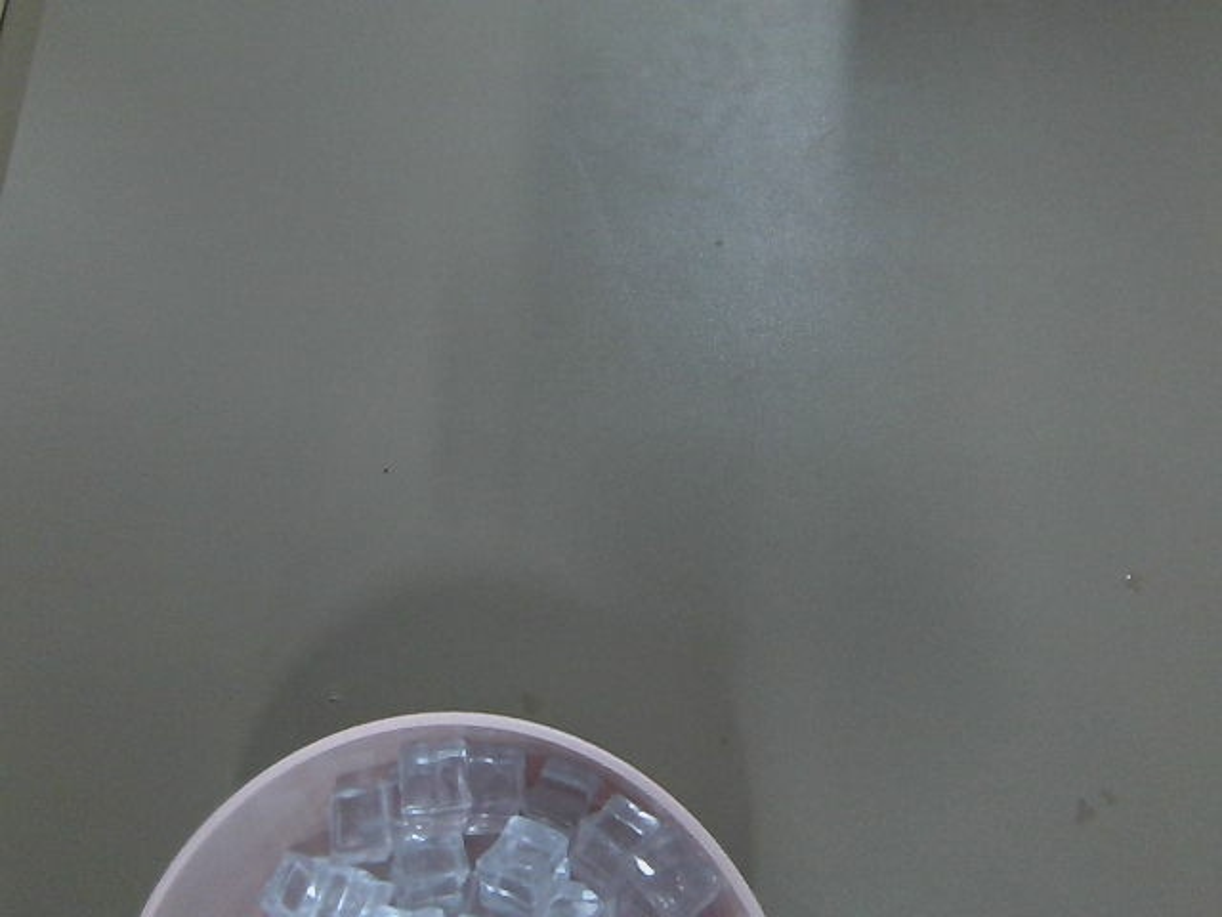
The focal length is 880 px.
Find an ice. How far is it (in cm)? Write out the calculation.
Position in the image: (493, 765)
Opposite edges: (471, 788), (523, 789)
Size in the image = √((523 - 471)² + (789 - 788)²) = 52 px
True size ≈ 1.7 cm
Distance from the camera = focal length × true size / size in the image = 880 × 1.7 / 52 = 28.8 cm
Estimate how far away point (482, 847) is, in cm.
29.4
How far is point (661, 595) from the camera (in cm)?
35.6
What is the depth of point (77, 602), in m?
0.378
